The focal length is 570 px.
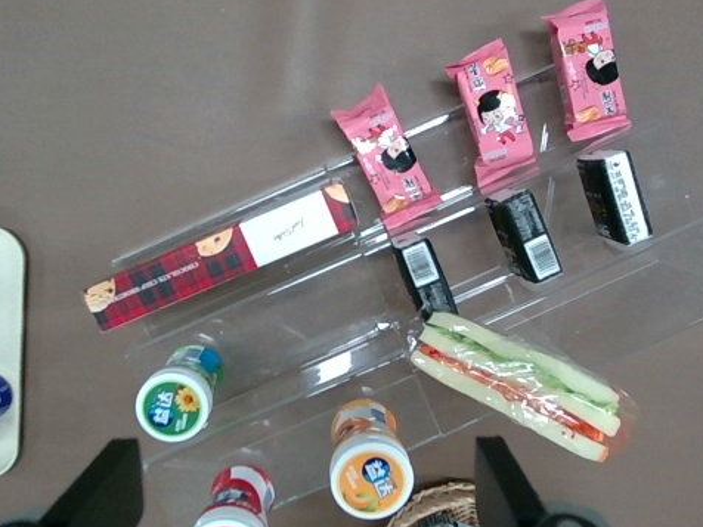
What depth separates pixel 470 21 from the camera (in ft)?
1.85

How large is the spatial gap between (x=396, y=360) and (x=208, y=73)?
1.148ft

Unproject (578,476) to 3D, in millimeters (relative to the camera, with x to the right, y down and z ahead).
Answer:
(251, 235, 633)

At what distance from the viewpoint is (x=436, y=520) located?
0.57 m

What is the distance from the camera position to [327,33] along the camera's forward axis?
0.56 meters

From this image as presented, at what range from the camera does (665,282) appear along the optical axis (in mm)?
605

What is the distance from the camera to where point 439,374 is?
16.86 inches

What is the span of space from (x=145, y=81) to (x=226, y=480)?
384mm

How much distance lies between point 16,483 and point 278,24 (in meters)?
0.55

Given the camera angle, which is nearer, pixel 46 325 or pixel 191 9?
pixel 191 9

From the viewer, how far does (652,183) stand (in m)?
0.59

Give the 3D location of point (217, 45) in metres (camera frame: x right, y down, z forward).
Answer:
(-0.133, -0.218, 0.557)

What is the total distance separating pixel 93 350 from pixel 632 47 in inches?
25.14

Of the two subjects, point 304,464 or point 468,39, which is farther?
point 304,464

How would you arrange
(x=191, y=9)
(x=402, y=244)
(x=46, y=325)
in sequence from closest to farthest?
(x=402, y=244), (x=191, y=9), (x=46, y=325)

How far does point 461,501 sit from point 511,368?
0.24 metres

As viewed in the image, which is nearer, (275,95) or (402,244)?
(402,244)

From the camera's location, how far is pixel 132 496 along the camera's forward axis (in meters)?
0.14

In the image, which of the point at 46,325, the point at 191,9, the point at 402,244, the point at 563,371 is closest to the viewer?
the point at 563,371

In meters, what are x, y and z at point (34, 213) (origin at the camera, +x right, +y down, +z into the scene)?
(-0.321, -0.051, 0.571)

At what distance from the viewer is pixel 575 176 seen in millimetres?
586

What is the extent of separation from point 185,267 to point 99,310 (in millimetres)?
81

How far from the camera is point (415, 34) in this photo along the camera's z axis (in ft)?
1.85
